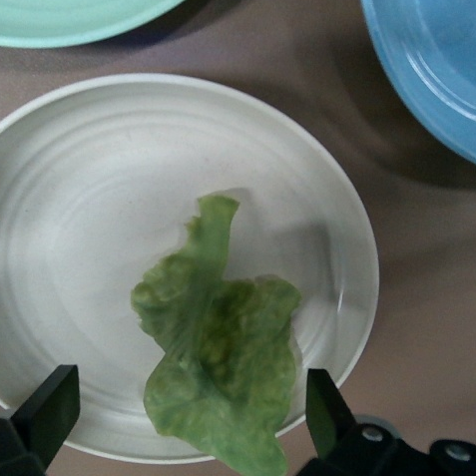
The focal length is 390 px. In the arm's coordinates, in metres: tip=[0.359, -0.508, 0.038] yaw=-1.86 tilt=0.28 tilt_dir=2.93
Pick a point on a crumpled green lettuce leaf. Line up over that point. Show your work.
Crumpled green lettuce leaf: pixel (215, 367)
Going straight down, the gripper lands at: (193, 379)
Gap right in the picture ≈ 0.010 m
Gap up in the picture ≈ 0.003 m
Picture right, in the arm's axes = (cos(yaw), sin(yaw)) = (cos(-1.86), sin(-1.86)) = (-0.285, -0.958)
Picture up, in the arm's axes = (-sin(yaw), cos(yaw)) = (0.958, -0.285)
Move = gap right × picture right + gap up × picture up = 0.010 × (-0.285, -0.958) + 0.003 × (0.958, -0.285) = (0.000, -0.010) m
New position = tip + move = (0.359, -0.508) + (0.000, -0.010) = (0.359, -0.518) m
Distance to move = √(0.000² + (-0.010)²) = 0.010 m
Lined up before the move (within 0.02 m)? 0.010 < 0.02, so yes
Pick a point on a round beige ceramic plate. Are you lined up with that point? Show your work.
Round beige ceramic plate: pixel (46, 227)
Going straight down, the gripper lands at: (193, 379)
Gap right in the picture ≈ -0.068 m
Gap up in the picture ≈ 0.059 m
Picture right, in the arm's axes = (cos(yaw), sin(yaw)) = (cos(-1.86), sin(-1.86)) = (-0.285, -0.958)
Picture up, in the arm's axes = (-sin(yaw), cos(yaw)) = (0.958, -0.285)
Move = gap right × picture right + gap up × picture up = -0.068 × (-0.285, -0.958) + 0.059 × (0.958, -0.285) = (0.076, 0.048) m
New position = tip + move = (0.359, -0.508) + (0.076, 0.048) = (0.435, -0.460) m
Distance to move = √(0.076² + 0.048²) = 0.090 m
Lined up (within 0.02 m)? 0.090 ≥ 0.02, so no
